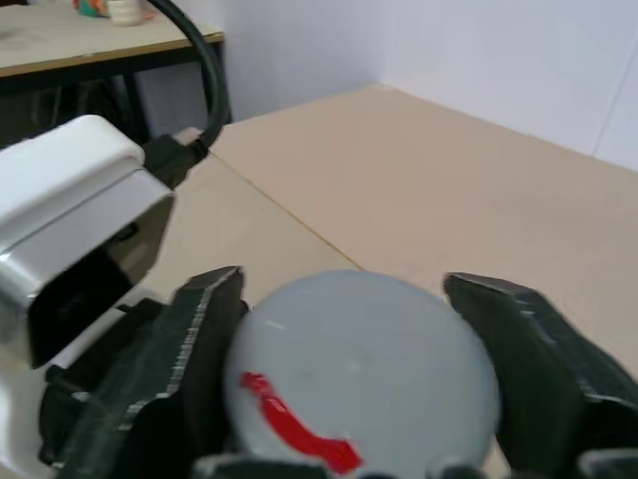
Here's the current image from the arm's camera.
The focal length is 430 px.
For this image, determine the depth of the spot at (x=394, y=284). [centimetres]
The depth is 8.8 cm.
Tell me the distance between the spot at (x=394, y=284) and the spot at (x=184, y=301). [centimetres]
Roughly 4.1 cm.
Give the depth of the lid at (x=359, y=375) relative to the camera. [centimetres]
About 7.2 cm.
What's the range from the camera to the spot at (x=36, y=303), in centimetres?
It's 8.3 cm away.
What is the distance between the camera and the spot at (x=621, y=54), in centimetres?
Close to 53.6 cm.
